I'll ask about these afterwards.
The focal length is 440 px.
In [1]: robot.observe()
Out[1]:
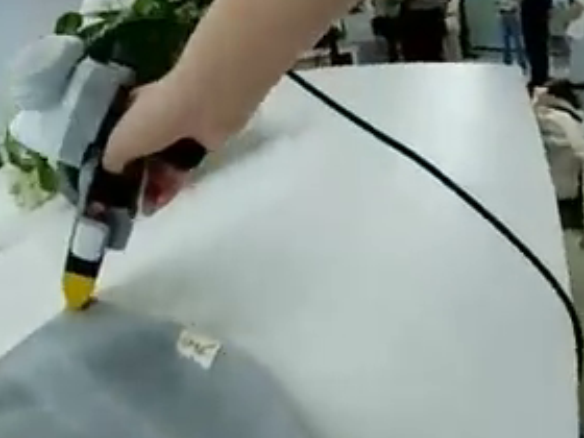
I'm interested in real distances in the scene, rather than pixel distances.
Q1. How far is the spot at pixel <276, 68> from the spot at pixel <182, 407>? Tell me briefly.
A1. Approximately 6.9 in.

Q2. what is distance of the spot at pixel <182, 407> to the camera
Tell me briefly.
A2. It's about 7.8 in away.

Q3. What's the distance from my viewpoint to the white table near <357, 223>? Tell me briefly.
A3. Somewhere near 14.5 in.

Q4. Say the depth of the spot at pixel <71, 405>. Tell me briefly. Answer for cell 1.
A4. About 8.4 in.

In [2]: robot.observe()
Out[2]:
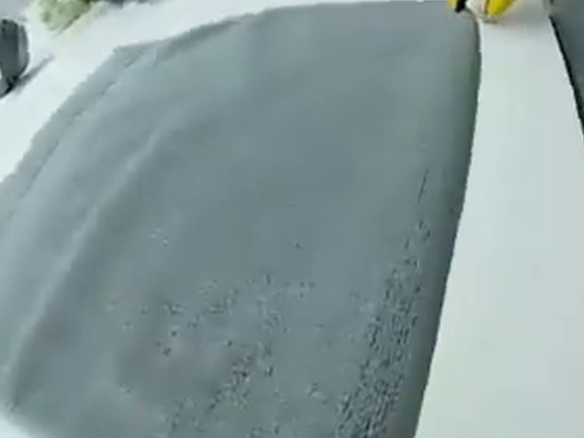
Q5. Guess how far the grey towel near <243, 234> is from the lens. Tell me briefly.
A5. 7.9 in, roughly.

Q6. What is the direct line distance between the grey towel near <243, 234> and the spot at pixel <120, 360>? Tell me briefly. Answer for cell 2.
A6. Close to 3.1 in.

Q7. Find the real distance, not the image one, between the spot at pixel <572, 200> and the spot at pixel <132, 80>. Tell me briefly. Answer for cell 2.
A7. I get 13.8 in.

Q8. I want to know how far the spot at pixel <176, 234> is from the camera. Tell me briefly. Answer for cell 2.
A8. Estimated at 8.4 in.

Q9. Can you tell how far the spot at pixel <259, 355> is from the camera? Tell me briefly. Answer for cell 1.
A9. Depth: 9.4 in.

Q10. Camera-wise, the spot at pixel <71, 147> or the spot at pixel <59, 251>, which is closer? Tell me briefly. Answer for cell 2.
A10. The spot at pixel <59, 251>, by the look of it.

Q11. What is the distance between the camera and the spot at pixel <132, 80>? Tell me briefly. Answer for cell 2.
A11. About 14.3 in.

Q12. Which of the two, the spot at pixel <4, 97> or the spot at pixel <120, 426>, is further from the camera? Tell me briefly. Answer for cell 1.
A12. The spot at pixel <4, 97> is the more distant one.

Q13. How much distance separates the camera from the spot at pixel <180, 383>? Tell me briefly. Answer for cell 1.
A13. Roughly 8.8 in from the viewpoint.

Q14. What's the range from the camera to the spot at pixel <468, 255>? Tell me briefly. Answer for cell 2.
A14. Roughly 6.4 in.

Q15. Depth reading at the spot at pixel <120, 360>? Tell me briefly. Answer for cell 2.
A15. Estimated at 6.9 in.

